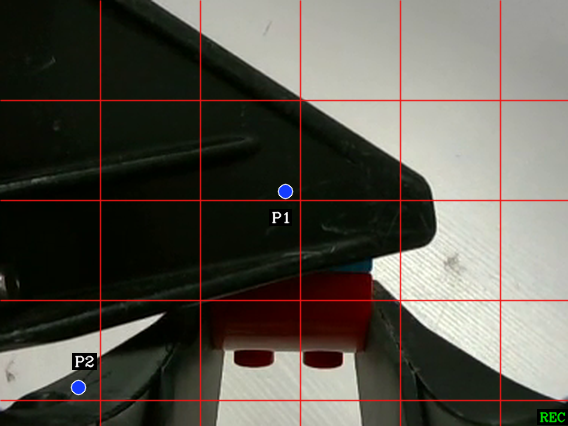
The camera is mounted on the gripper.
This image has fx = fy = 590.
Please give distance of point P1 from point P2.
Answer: 4.5 centimeters
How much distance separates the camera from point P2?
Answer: 8.0 centimeters
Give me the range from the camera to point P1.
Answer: 10.2 centimeters
